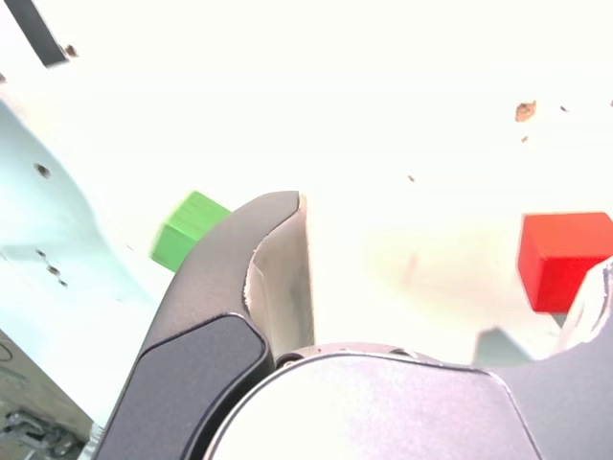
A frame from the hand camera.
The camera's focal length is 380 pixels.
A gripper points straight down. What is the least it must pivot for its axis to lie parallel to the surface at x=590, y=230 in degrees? 4°
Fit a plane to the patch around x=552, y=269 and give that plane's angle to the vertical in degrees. 84°
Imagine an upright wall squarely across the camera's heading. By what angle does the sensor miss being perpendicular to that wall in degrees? 38°
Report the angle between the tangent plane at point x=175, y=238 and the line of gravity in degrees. 78°
